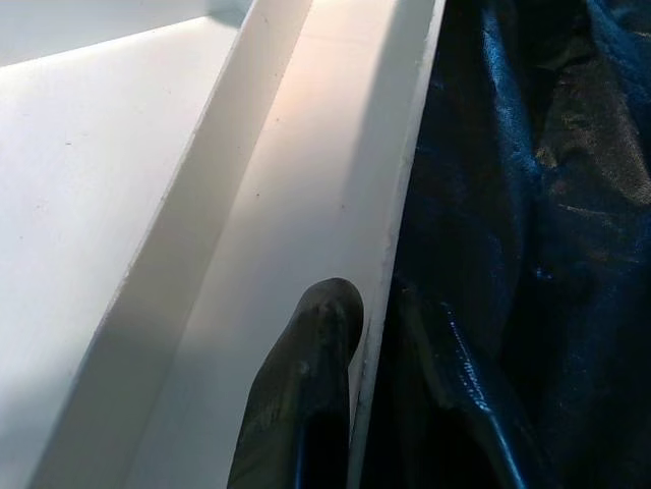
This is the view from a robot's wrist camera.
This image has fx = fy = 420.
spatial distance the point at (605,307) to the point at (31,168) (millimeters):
203
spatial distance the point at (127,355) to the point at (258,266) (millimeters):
42
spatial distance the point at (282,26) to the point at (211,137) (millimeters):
57
